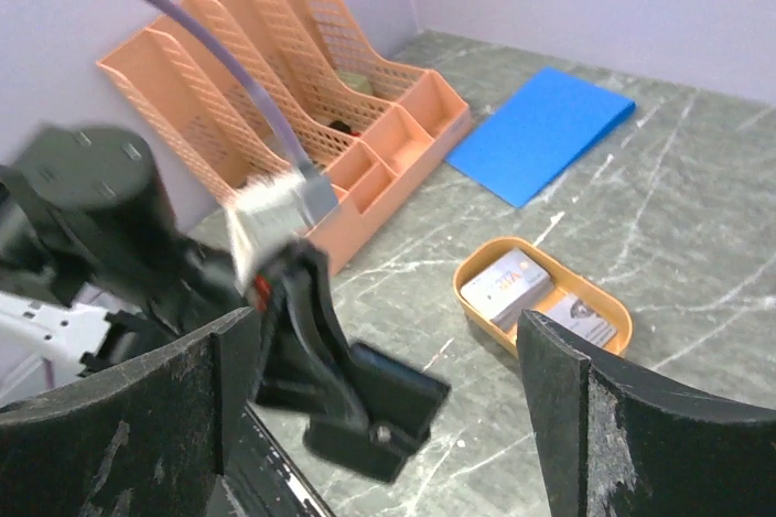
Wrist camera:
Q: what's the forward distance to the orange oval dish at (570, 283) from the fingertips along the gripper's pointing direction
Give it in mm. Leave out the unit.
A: 234
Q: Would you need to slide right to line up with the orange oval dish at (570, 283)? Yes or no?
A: Yes.
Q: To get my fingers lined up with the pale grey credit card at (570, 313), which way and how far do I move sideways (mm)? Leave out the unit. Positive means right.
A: 181
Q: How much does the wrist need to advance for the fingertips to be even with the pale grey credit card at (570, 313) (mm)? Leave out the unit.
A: 206
